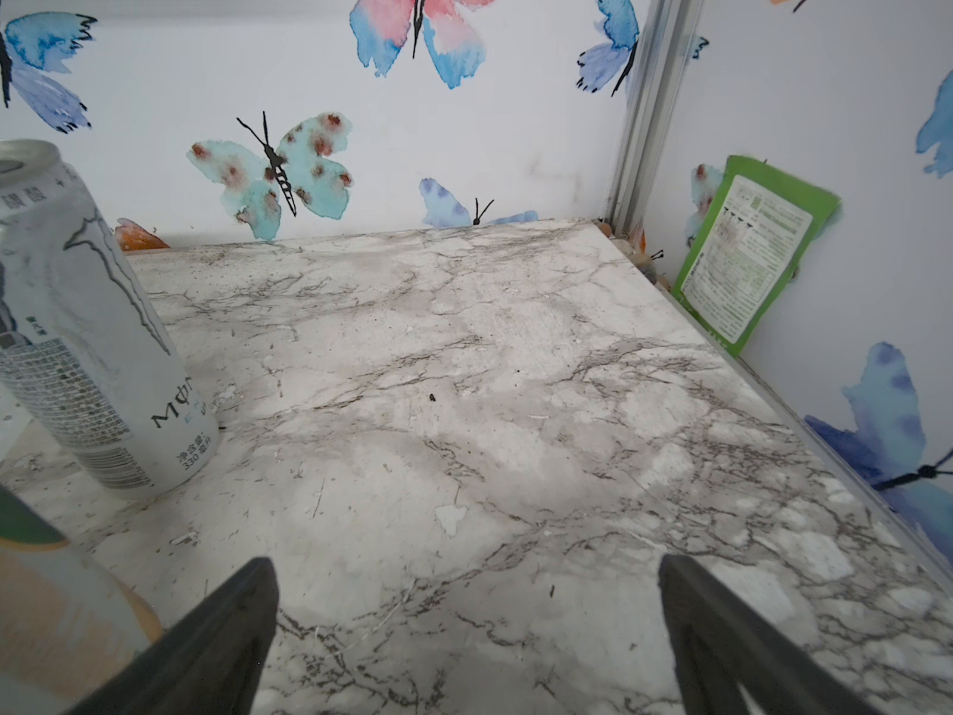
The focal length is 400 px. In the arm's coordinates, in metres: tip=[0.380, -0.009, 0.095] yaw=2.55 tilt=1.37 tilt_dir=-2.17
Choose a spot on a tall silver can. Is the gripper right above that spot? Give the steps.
Tall silver can: at (1, 246)
Going straight down, the gripper lands at: (457, 698)
Gap right in the picture ~ -0.145 m
Gap up in the picture ~ 0.075 m
Picture right, in the arm's axes = (cos(yaw), sin(yaw)) = (cos(2.55), sin(2.55)) = (-0.830, 0.558)
Picture up, in the arm's axes = (-sin(yaw), cos(yaw)) = (-0.558, -0.830)
Move = gap right * picture right + gap up * picture up = -0.145 * (-0.830, 0.558) + 0.075 * (-0.558, -0.830) = (0.078, -0.143) m
New position = tip + move = (0.380, -0.009) + (0.078, -0.143) = (0.458, -0.152) m
Distance to move = sqrt(0.078**2 + (-0.143)**2) = 0.163 m
Lined up (within 0.02 m)? 0.163 >= 0.02, so no
